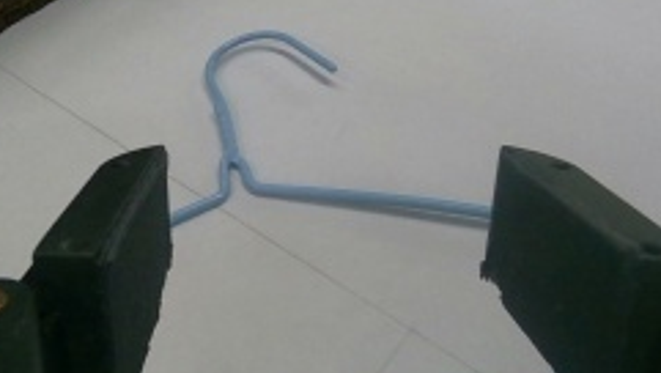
### Depth of the point at (x=591, y=119) minus depth of the point at (x=212, y=261) (mm)? Digits only.
40

### Work out how far the point at (x=544, y=37) is from the point at (x=124, y=259). Answer in mm. Digits only.
267

### Is the point at (x=124, y=259) less than 200 mm away from where the picture was taken?
Yes.

### Of the point at (x=124, y=119) and the point at (x=640, y=272), which lies nearer to the camera?
point at (x=640, y=272)

### What's the range from the camera to the point at (x=544, y=37) (mm)? Digits only.
295

### How far from the camera would you say the point at (x=495, y=42) is (mm)? Digits only.
294

